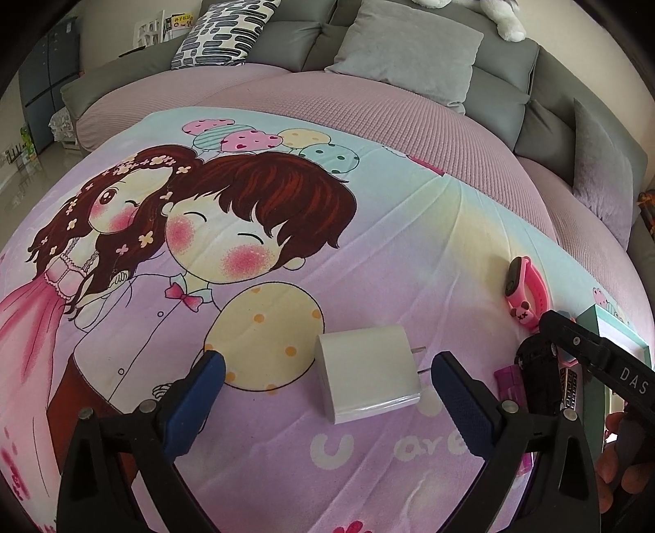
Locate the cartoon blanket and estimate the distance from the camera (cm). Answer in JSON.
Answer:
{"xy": [245, 430], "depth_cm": 10.0}

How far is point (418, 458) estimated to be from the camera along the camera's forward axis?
0.101 metres

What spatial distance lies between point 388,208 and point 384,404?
0.151 meters

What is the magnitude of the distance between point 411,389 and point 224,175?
0.668 feet

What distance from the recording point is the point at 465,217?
0.210 m

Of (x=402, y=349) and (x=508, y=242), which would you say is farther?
(x=508, y=242)

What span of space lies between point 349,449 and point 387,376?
0.139 ft

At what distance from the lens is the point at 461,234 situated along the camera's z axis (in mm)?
194

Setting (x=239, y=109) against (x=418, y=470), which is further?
(x=239, y=109)

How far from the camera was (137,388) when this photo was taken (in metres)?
0.097

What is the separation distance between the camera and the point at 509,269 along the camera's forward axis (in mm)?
178

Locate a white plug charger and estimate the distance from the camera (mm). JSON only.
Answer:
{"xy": [368, 371], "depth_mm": 103}

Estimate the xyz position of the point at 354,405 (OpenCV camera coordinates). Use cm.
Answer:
(1.1, 5.1, 9.4)

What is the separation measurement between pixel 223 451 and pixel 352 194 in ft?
0.641

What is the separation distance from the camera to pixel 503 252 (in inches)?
7.67

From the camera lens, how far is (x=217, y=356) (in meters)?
0.103

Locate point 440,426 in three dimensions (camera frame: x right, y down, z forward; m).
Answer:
(0.063, 0.079, 0.112)

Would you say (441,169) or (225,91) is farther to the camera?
(225,91)

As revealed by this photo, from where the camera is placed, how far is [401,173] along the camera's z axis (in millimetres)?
231
